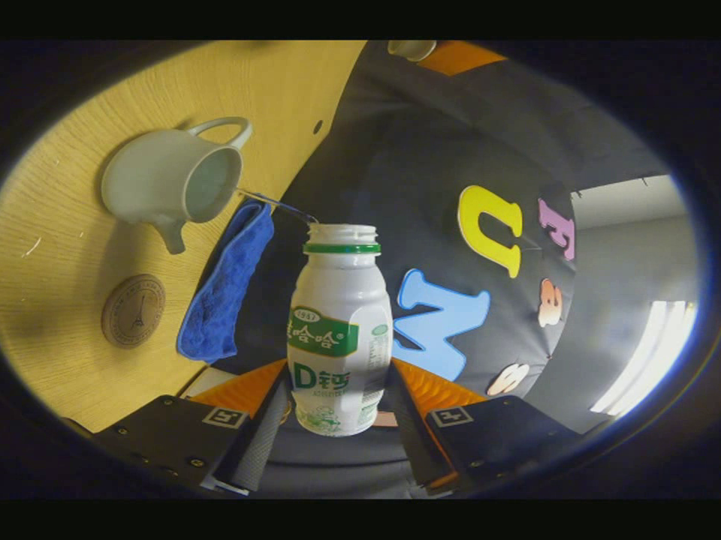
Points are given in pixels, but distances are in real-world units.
How far do you reckon the point at (370, 160) is from the point at (387, 189)? 10.6 centimeters.
What's the distance to the point at (387, 189) from the camera position? 53.1 centimeters.
Tell me the distance between the camera and the point at (258, 323). 45.8 centimeters.
Could you estimate how far the point at (420, 147) is from the camera? 54.0 centimeters.
Estimate, in the real 3D scene, the distance from the point at (249, 382) to the point at (212, 424). 4.9 centimeters.
I want to know how far the point at (370, 160) is from the camera. 52.8 centimeters.
Which is at less depth: the point at (253, 320) or the point at (212, 424)? The point at (212, 424).
Could you work out the distance between the point at (253, 320) and the point at (420, 147)? 68.9 centimeters.
